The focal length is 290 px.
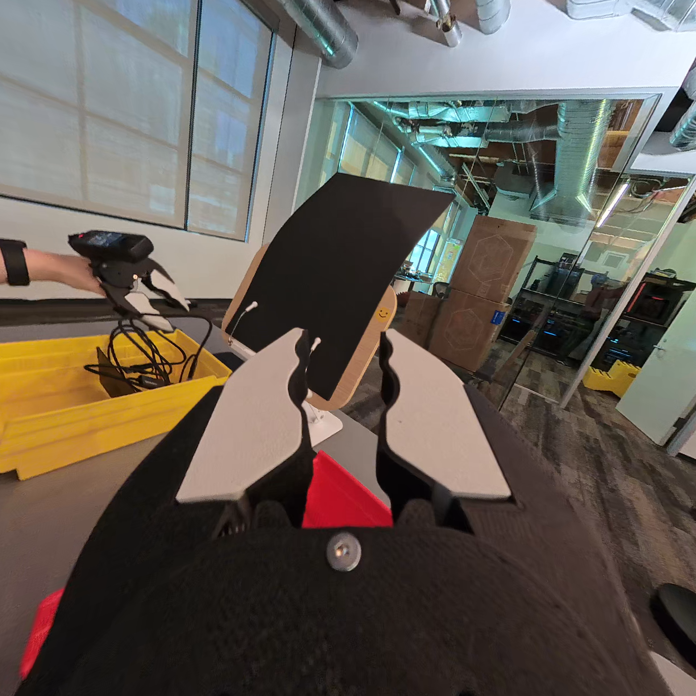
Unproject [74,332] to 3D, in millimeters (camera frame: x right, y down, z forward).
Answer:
(-666, -38, 710)

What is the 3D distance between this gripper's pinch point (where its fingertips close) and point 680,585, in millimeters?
2364

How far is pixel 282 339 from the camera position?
11.9 cm

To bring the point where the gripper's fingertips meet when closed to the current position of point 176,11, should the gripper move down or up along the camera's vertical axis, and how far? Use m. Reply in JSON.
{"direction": "up", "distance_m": 2.663}

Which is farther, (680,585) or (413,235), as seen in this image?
(680,585)

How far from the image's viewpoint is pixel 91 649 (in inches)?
1.59

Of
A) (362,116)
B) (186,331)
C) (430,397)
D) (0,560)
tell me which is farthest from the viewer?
(362,116)

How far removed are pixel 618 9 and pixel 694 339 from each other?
312.0 cm

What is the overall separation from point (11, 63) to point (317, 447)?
3115mm

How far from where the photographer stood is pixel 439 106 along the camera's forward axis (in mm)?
3163

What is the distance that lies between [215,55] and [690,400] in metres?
5.535

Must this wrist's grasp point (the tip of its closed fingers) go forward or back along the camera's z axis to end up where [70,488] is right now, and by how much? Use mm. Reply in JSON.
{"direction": "forward", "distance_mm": 233}

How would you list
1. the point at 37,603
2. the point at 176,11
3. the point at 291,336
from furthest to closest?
the point at 176,11 → the point at 37,603 → the point at 291,336

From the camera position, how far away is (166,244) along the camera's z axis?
9.397ft

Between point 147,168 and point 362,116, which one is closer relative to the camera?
point 147,168

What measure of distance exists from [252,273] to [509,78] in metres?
2.779

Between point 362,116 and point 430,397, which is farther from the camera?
point 362,116

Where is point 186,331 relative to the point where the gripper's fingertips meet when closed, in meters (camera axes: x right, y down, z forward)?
(-0.483, -0.042, 0.732)

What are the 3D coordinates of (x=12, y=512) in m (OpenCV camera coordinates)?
(-0.385, 0.189, 0.336)

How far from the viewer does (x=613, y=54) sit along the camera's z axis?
1843 mm

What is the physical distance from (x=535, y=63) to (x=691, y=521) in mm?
3298

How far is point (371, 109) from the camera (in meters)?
4.154

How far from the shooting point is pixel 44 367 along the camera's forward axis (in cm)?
48.9

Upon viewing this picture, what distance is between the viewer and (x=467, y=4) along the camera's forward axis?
224.1 centimetres

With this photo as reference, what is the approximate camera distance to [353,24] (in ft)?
9.096

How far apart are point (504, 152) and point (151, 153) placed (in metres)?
5.243

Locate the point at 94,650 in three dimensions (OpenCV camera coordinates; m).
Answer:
(-0.035, 0.041, 0.040)
